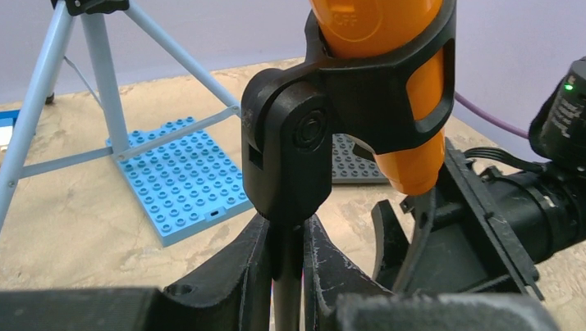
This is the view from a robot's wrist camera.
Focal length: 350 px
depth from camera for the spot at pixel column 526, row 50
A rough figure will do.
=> approximately 58 centimetres
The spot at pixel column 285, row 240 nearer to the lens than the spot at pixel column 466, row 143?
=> yes
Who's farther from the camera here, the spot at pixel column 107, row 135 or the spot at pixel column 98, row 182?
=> the spot at pixel column 107, row 135
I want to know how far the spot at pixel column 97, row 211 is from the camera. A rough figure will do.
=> approximately 41 centimetres
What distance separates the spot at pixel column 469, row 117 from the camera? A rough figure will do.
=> approximately 70 centimetres
